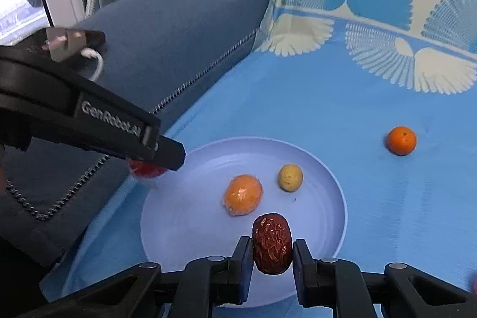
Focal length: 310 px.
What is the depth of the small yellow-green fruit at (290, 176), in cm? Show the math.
Physical size ≈ 3.0 cm
Opposite edges: (286, 191), (295, 164)
Size in the image = √((295 − 286)² + (191 − 164)²) = 28 px
Distance = focal length × physical size / size in the image = 310 × 3.0 / 28 = 33.2 cm
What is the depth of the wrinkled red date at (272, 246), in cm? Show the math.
Physical size ≈ 2.6 cm
Opposite edges: (270, 213), (274, 274)
Size in the image = √((274 − 270)² + (274 − 213)²) = 61 px
Distance = focal length × physical size / size in the image = 310 × 2.6 / 61 = 13.2 cm
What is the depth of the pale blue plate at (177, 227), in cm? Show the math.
Physical size ≈ 20.5 cm
Opposite edges: (142, 209), (342, 192)
Size in the image = √((342 − 142)² + (209 − 192)²) = 201 px
Distance = focal length × physical size / size in the image = 310 × 20.5 / 201 = 31.6 cm
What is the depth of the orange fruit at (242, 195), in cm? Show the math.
Physical size ≈ 4.5 cm
Opposite edges: (232, 216), (253, 176)
Size in the image = √((253 − 232)² + (216 − 176)²) = 45 px
Distance = focal length × physical size / size in the image = 310 × 4.5 / 45 = 31.0 cm
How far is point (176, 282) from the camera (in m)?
0.087
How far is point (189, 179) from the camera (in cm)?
34.4
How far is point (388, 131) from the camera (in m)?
0.409
